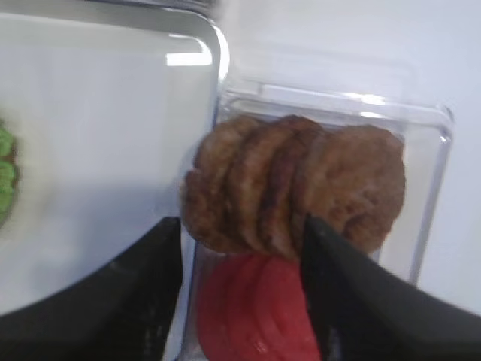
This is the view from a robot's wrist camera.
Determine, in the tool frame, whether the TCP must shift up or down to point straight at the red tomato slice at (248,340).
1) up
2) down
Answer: 2
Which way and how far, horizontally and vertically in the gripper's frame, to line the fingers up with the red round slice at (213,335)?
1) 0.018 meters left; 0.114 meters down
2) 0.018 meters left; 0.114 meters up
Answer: 1
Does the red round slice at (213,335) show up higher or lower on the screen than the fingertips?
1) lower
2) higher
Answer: 1
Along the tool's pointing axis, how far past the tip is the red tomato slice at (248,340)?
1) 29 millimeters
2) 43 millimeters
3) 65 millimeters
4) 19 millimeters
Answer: 3
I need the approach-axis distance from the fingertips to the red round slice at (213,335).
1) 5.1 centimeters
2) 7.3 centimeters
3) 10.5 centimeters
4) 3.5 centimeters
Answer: 2
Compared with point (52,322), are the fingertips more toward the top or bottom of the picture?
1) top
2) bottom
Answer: 1
